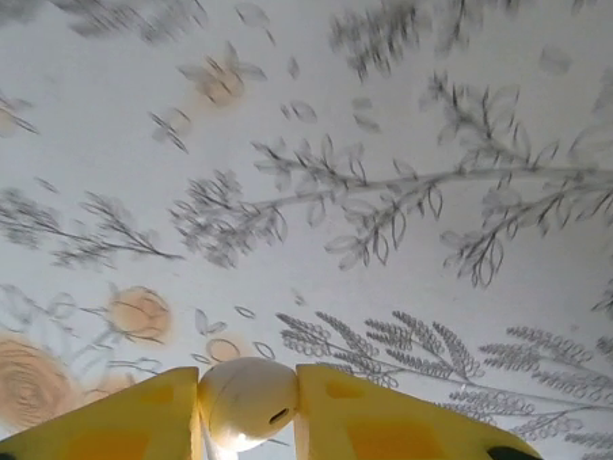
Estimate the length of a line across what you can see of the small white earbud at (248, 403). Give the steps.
Physical span ≈ 1.5 cm
Opposite edges: (245, 357), (252, 449)
Apparent span = √((252 − 245)² + (449 − 357)²) = 92 px
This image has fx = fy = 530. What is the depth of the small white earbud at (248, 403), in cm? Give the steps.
Distance from the camera = focal length × physical span ÷ apparent span = 530 × 1.5 ÷ 92 = 8.6 cm
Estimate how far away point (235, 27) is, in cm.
11.7
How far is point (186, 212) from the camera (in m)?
0.135
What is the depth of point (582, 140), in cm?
10.5
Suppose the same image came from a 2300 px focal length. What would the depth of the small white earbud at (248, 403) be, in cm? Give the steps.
Distance from the camera = focal length × physical span ÷ apparent span = 2300 × 1.5 ÷ 92 = 37.5 cm
